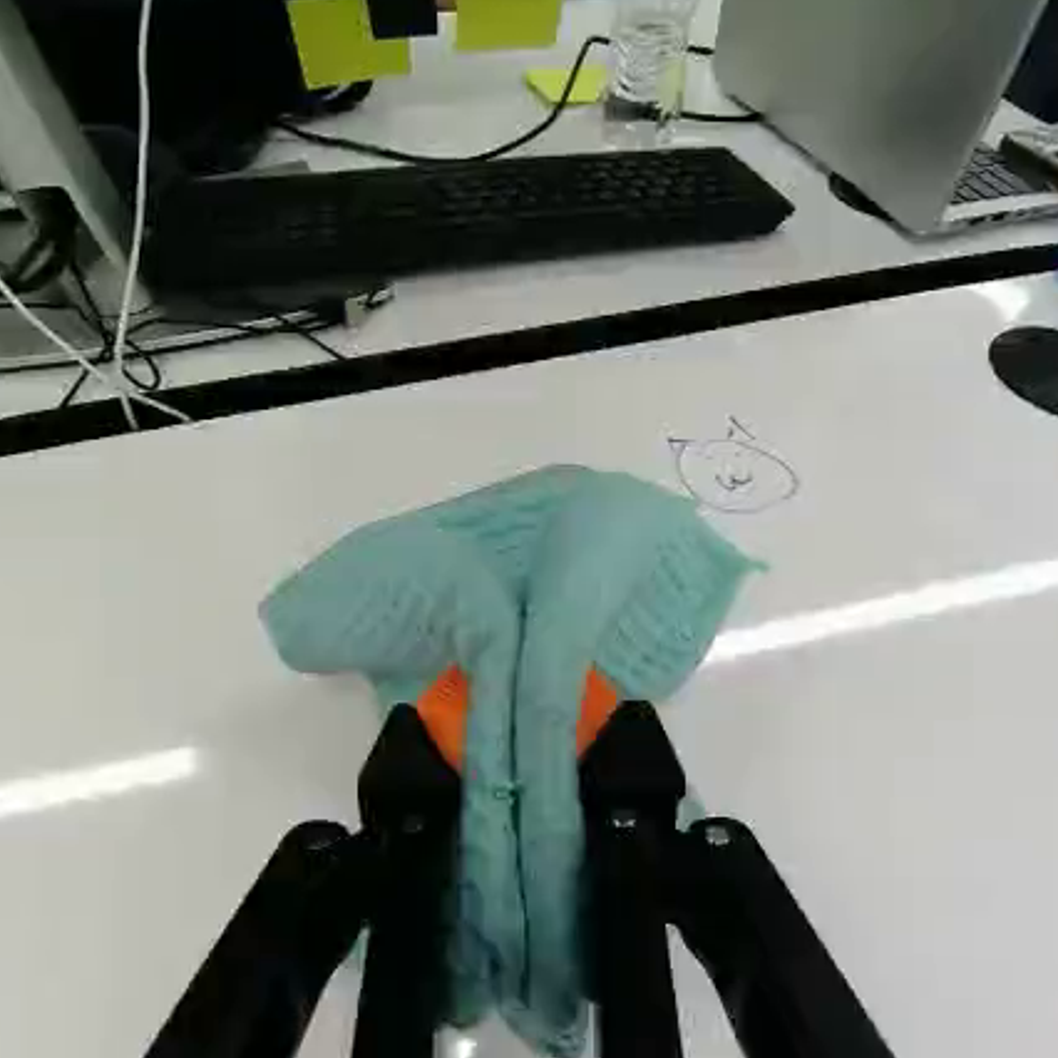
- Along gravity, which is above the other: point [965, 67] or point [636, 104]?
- point [965, 67]
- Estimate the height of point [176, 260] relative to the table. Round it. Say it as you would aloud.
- four centimetres
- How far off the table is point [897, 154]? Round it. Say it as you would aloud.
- five centimetres
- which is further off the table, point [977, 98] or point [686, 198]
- point [977, 98]
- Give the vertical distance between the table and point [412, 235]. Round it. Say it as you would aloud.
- three centimetres
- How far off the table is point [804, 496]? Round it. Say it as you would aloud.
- zero centimetres
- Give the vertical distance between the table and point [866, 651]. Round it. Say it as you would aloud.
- zero centimetres
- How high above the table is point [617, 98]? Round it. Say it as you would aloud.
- four centimetres
